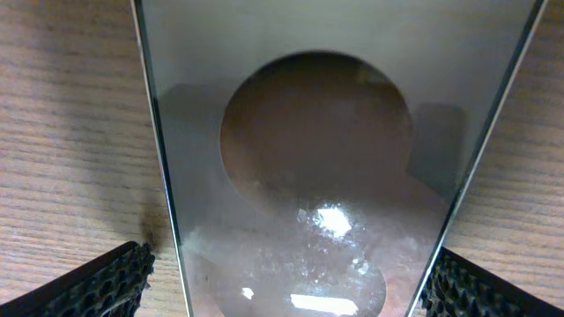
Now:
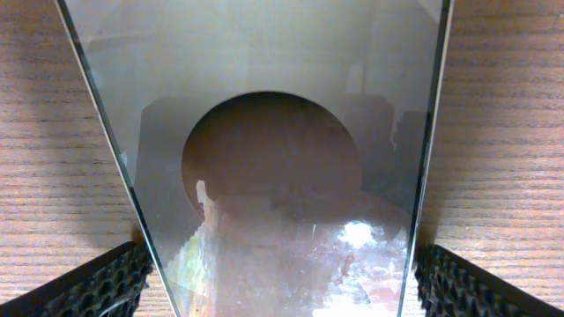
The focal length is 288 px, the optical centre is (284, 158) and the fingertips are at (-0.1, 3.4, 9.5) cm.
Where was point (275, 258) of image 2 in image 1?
[300, 234]
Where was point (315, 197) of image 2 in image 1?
[355, 174]
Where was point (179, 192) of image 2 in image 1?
[214, 156]
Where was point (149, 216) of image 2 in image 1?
[177, 182]
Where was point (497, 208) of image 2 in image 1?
[528, 212]
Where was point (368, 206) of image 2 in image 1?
[408, 190]
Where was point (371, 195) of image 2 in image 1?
[414, 178]
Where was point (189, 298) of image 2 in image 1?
[201, 265]
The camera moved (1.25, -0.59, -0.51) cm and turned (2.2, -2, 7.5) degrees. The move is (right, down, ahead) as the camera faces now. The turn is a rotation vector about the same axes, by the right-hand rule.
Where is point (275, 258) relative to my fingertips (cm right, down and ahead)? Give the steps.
In image 1: (300, 234)
Lens distortion: small
Without the rotation = (300, 234) rotated by (-2.2, 2, -7.5) degrees = (321, 243)
Parallax in x = 321 - 275 = 46 px
Pixels from centre = 321 - 284 = 37 px
Depth = (focal length * move right - pixels from centre * move ahead) / parallax = (288 * 1.25 - 37 * (-0.51)) / 46 = (360 - (-18.87)) / 46 = 378.87 / 46 = 8.2 cm
Right of the camera = (x - centre x) * depth / focal length = (275 - 284) * 8.2 / 288 = -0.3 cm
Down from the camera = (y - centre y) * depth / focal length = (258 - 158) * 8.2 / 288 = 2.8 cm
From the fingertips = (right, down, depth) - fingertips = (-0.3, 2.8, 8.2) - (-0.1, 3.4, 9.5) = (-0.2, -0.6, -1.3) cm
Is that point where the fingertips would close? maybe
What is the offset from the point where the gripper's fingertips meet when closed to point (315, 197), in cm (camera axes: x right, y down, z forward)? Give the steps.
In image 1: (355, 174)
Lens distortion: small
Without the rotation = (355, 174) rotated by (-2.2, 2, -7.5) degrees = (368, 175)
Parallax in x = 368 - 315 = 53 px
Pixels from centre = 368 - 284 = 84 px
Depth = (focal length * move right - pixels from centre * move ahead) / parallax = (288 * 1.25 - 84 * (-0.51)) / 53 = (360 - (-42.84)) / 53 = 402.84 / 53 = 7.6 cm
Right of the camera = (x - centre x) * depth / focal length = (315 - 284) * 7.6 / 288 = 0.8 cm
Down from the camera = (y - centre y) * depth / focal length = (197 - 158) * 7.6 / 288 = 1.0 cm
From the fingertips = (right, down, depth) - fingertips = (0.8, 1.0, 7.6) - (-0.1, 3.4, 9.5) = (0.9, -2.4, -1.9) cm
Is that point where the fingertips would close? no
